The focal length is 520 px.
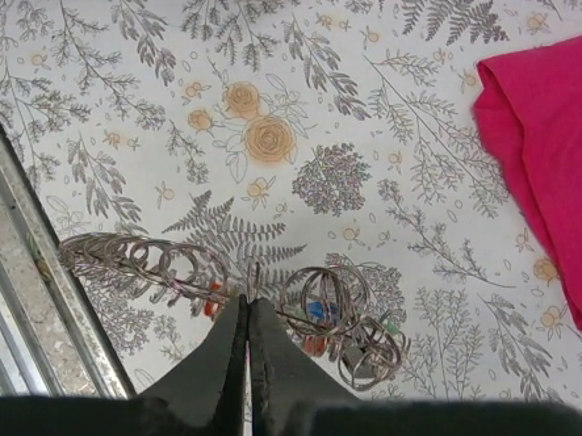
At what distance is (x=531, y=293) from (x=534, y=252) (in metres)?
0.03

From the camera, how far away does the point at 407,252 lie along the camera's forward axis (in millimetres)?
404

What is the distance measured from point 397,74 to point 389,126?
47 mm

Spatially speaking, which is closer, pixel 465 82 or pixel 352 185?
pixel 352 185

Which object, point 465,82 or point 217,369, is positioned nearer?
point 217,369

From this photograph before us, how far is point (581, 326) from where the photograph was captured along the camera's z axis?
0.40m

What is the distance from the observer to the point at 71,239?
378 mm

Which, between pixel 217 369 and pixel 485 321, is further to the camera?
pixel 485 321

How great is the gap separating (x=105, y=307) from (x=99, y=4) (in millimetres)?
254

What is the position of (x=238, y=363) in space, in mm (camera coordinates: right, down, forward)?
(-10, 26, 92)

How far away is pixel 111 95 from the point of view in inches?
16.18

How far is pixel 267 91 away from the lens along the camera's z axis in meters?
0.42

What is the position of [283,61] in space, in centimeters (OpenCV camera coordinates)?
(-0.7, -12.9, 43.1)

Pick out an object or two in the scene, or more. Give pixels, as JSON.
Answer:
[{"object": "keyring", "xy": [156, 268]}]

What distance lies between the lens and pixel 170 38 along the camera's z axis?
42.7 centimetres

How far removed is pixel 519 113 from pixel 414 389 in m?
0.23

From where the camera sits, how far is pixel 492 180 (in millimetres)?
424

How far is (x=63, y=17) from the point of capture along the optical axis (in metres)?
0.42
